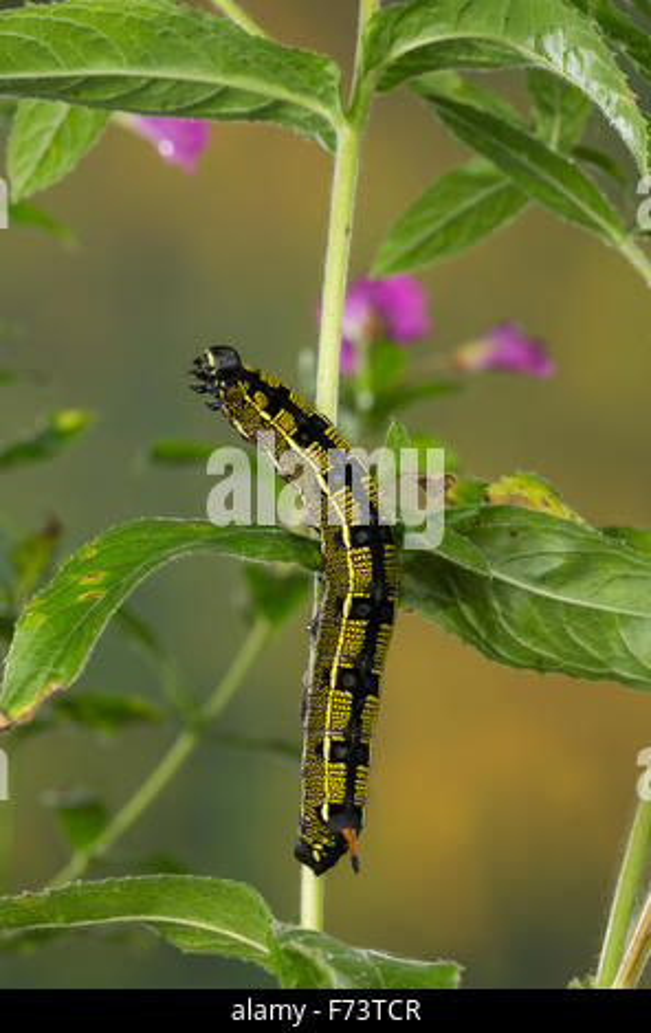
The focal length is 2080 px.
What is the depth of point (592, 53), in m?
0.254
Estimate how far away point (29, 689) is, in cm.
25.1
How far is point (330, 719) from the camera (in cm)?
27.7
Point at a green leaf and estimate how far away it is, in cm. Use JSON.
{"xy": [526, 163], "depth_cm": 30.8}
